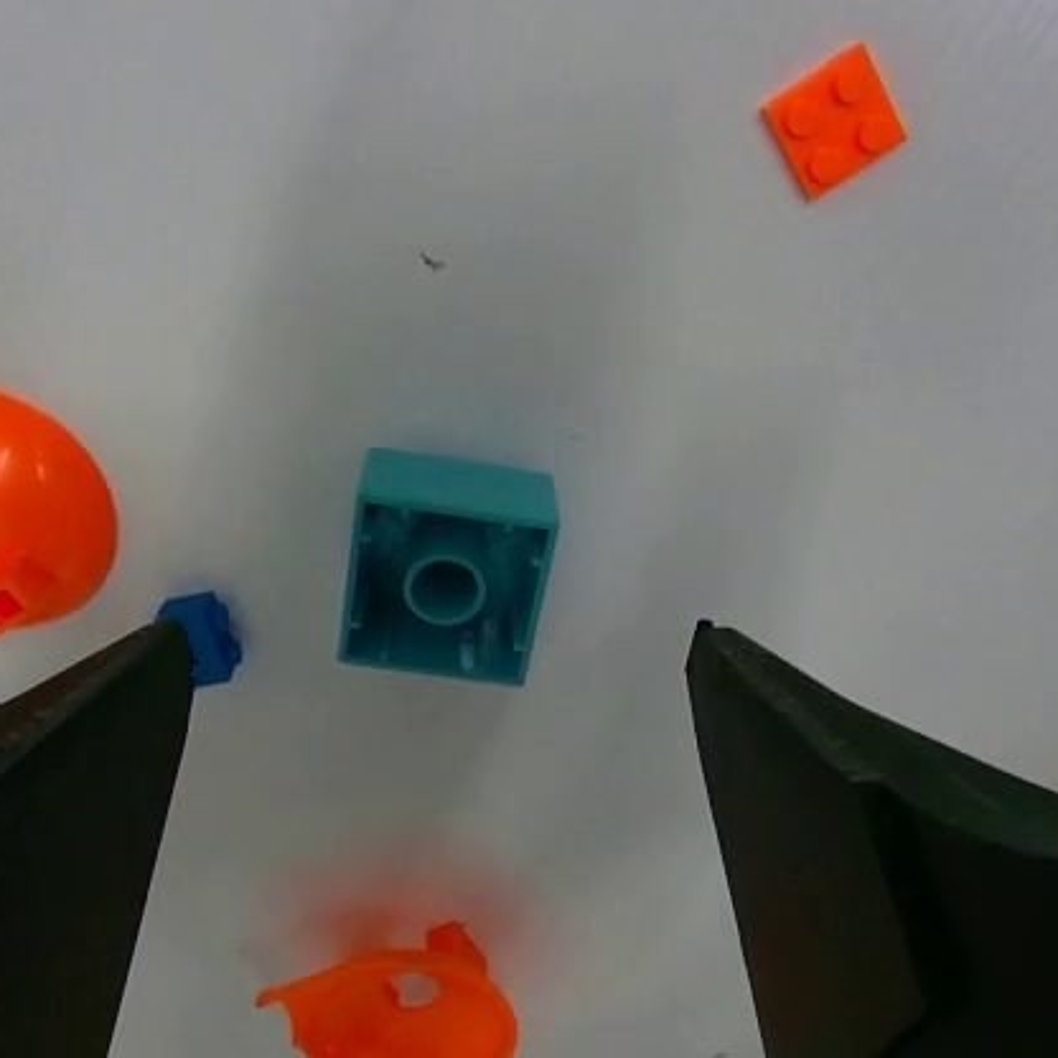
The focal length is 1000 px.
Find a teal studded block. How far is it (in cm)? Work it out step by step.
Position in the image: (453, 535)
Edges: (436, 672), (464, 460)
Size in pixels = sqrt((464 - 436)^2 + (672 - 460)^2) = 214 px
True size ≈ 3.5 cm
Distance from the camera = focal length * true size / size in pixels = 1000 * 3.5 / 214 = 16.4 cm
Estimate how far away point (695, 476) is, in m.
0.174
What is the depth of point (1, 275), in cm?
15.8
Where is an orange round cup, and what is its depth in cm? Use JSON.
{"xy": [408, 1026], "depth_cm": 22.3}
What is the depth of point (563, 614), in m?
0.187
